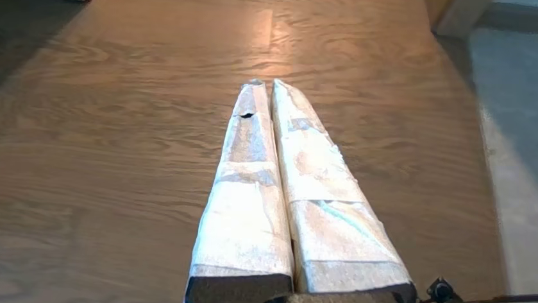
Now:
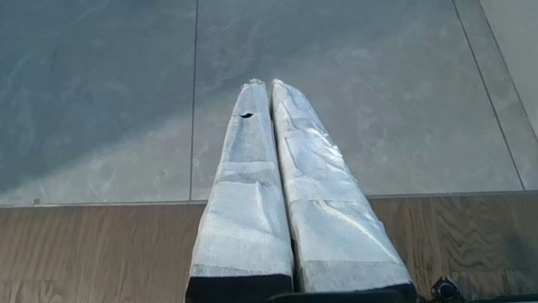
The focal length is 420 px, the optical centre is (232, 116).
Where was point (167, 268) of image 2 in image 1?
[59, 199]
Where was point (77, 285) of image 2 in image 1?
out of view
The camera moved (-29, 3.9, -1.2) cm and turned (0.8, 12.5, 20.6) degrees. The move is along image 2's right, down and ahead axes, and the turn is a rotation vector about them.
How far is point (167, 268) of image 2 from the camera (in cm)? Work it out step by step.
Match in image 1: (59, 199)
Lens distortion: small
Without the rotation = (59, 199) rotated by (-0.8, -12.5, -20.6) degrees = (-11, 295)
Disparity in x = -11 - 167 = -178 px
Pixels from centre = -11 - 232 = -243 px
Depth = (focal length * move right - pixels from centre * move ahead) / disparity = (420 * (-29) - (-243) * (-1.2)) / (-178) = (-12180 - 291.6) / (-178) = -12471.6 / (-178) = 70.1 cm
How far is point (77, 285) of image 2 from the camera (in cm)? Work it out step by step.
Match in image 1: out of view, so can't triangulate
Depth: about 68.9 cm
